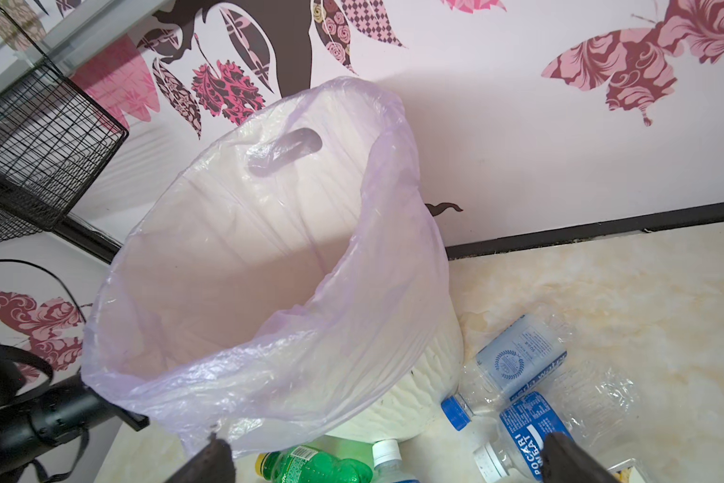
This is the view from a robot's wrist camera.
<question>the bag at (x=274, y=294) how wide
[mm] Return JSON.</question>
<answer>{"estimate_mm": 209}</answer>
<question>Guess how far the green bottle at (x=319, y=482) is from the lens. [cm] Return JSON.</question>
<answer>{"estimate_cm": 35.3}</answer>
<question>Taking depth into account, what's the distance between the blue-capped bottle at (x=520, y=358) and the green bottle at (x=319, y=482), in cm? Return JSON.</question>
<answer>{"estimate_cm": 25.5}</answer>
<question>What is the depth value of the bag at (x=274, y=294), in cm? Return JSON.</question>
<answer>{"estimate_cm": 41.9}</answer>
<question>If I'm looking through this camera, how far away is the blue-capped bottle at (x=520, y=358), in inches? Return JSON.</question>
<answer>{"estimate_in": 13.3}</answer>
